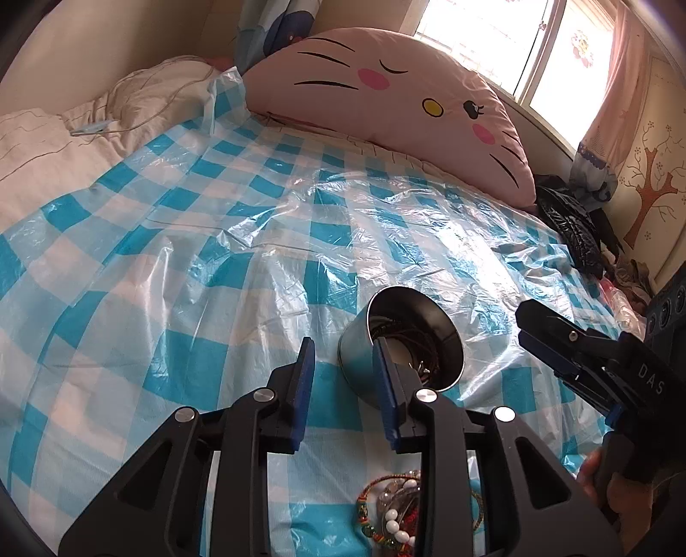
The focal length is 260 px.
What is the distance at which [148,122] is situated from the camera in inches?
12.85

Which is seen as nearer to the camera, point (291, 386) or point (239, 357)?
point (291, 386)

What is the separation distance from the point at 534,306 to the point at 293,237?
0.25 meters

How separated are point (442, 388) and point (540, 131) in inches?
53.19

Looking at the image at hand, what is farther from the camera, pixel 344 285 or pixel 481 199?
pixel 481 199

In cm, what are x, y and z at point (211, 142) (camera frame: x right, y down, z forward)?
(-25.6, -27.0, 42.7)

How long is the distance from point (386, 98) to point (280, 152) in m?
0.37

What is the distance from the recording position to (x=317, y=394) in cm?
17.8

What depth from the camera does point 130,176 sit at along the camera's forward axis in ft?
0.81

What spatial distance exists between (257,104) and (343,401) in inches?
29.75

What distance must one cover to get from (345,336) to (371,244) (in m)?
0.17

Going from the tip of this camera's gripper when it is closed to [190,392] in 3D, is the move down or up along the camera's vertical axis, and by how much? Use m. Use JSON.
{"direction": "down", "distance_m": 0.043}

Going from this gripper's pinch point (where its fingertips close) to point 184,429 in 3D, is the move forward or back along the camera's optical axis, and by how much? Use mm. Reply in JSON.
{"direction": "back", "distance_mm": 73}

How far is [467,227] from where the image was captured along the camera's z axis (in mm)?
520

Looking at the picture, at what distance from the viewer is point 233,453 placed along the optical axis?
5.3cm

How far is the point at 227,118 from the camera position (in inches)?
19.38

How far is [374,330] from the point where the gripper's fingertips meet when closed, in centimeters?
10.1

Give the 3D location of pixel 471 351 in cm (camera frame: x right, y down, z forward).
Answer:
(14.6, 8.1, 26.2)

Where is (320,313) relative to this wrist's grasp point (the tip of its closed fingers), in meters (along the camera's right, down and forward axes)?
(-0.018, -0.004, 0.103)

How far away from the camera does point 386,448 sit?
0.549 ft

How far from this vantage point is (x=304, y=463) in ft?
0.45

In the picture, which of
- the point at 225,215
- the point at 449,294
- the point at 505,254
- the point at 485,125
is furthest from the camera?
the point at 485,125

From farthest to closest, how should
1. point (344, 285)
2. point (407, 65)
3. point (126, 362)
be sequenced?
point (407, 65) > point (344, 285) > point (126, 362)

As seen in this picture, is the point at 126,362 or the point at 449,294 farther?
the point at 449,294

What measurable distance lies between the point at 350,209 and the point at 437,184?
1.239 ft

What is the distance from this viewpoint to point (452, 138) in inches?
26.67

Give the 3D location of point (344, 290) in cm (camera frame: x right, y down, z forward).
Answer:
(0.3, 1.1, 26.3)
